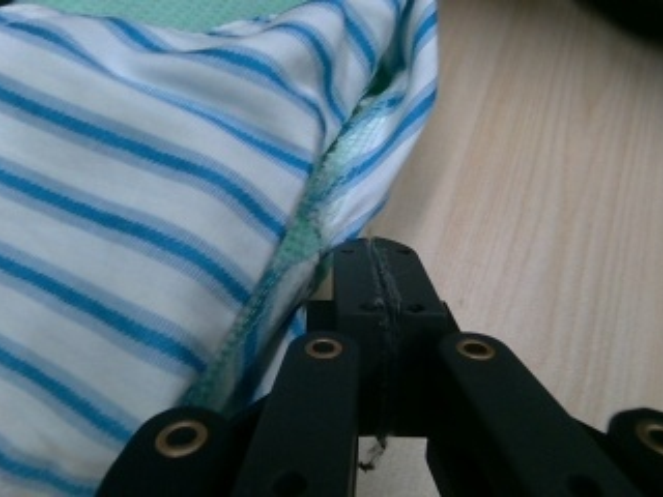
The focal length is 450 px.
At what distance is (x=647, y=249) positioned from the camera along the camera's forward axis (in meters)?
0.148

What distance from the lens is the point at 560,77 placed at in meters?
0.174

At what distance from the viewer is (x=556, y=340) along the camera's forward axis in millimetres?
129

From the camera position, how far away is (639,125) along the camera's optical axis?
0.565ft

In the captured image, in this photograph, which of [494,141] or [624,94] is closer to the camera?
[494,141]

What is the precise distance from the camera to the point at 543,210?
14.6cm

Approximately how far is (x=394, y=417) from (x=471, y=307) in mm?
61

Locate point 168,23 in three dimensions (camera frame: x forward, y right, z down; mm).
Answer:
(147, -54, -74)

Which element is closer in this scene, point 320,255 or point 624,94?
point 320,255

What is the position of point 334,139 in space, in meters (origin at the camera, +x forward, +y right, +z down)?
(0.112, 0.001, -0.027)

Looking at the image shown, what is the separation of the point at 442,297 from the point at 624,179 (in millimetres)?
89

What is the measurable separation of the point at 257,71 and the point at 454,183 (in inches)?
2.89

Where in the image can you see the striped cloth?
(100,197)

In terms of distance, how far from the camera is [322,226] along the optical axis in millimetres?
102

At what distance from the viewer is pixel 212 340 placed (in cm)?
8.4

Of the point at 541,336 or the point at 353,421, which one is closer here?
the point at 353,421

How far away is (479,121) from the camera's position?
6.17 inches

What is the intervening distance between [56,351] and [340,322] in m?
0.050
